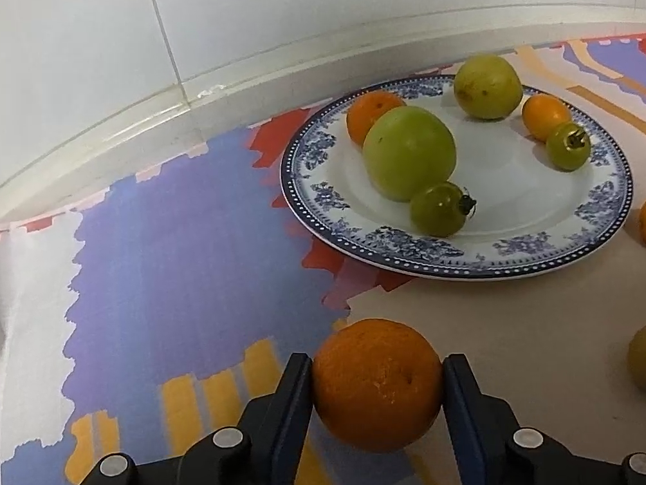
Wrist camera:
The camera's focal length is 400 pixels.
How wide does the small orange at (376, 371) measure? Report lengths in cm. Close to 3.5 centimetres.
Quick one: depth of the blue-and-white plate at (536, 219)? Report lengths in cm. Depth: 18.9 centimetres.
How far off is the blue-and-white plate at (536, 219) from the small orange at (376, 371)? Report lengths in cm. Best guess: 13.2 centimetres.
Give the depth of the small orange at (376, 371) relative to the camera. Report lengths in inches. 3.9 inches, roughly.
